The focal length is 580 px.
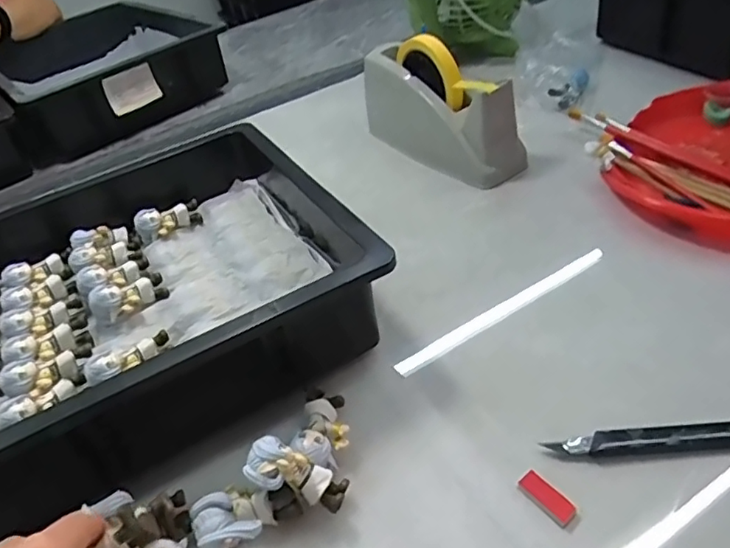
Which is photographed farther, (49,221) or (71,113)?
(71,113)

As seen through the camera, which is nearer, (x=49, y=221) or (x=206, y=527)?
(x=206, y=527)

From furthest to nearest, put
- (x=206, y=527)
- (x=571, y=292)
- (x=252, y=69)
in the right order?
1. (x=252, y=69)
2. (x=571, y=292)
3. (x=206, y=527)

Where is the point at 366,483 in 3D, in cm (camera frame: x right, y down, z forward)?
(0.1, 13.5, 37.2)

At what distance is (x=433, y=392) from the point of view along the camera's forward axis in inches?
16.35

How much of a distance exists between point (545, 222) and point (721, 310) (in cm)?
15.6

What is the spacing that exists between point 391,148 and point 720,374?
0.421 metres

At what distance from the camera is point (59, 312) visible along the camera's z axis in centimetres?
48.2

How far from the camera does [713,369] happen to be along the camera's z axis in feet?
1.401

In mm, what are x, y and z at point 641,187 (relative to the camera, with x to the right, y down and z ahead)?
(252, -79, 524)

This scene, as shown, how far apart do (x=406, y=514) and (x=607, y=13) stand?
2.456 ft

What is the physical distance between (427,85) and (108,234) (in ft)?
1.201

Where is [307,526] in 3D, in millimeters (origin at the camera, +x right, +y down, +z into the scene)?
(-35, 153, 351)

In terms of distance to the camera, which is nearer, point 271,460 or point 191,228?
point 271,460

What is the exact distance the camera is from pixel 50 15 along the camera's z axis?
3.316 ft

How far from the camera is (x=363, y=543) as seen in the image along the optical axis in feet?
1.112

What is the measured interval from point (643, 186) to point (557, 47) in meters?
0.338

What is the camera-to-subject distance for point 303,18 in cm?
114.6

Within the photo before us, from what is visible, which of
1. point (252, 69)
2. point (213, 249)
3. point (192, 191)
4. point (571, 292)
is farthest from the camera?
point (252, 69)

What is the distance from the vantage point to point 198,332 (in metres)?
0.461

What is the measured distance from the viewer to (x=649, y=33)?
73.8 centimetres

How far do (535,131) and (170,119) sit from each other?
0.544 meters

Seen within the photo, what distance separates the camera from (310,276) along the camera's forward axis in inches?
19.17
